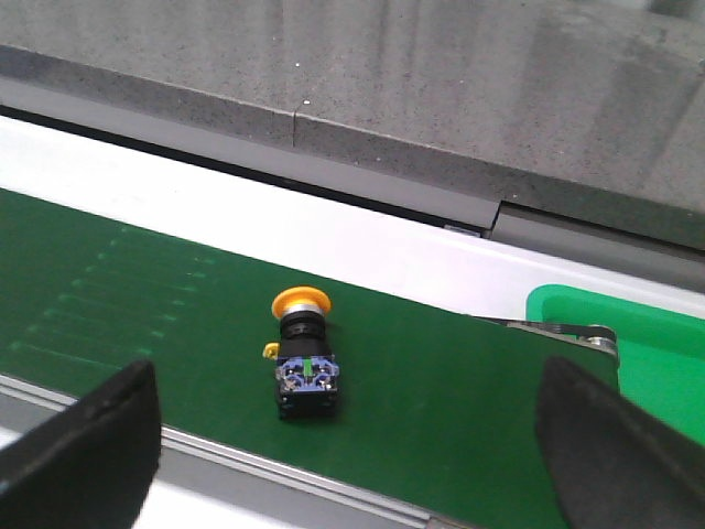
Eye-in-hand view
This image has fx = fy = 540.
Which one is farther, camera-wise: the spot at pixel <574, 411> or the spot at pixel <224, 192>?
The spot at pixel <224, 192>.
Which is nearest the camera out of the spot at pixel <605, 111> and the spot at pixel <378, 136>?
The spot at pixel <378, 136>.
between the spot at pixel <379, 243> and the spot at pixel <213, 431> which is further from camera
The spot at pixel <379, 243>.
How much distance separates the camera from the spot at pixel <527, 462> (centimetres)? Roughly is fine.
Approx. 32 cm.
Quick check: how far is the spot at pixel <379, 243> from the spot at pixel <213, 431> (centimetres)? Roughly is fine.
Approx. 28 cm.
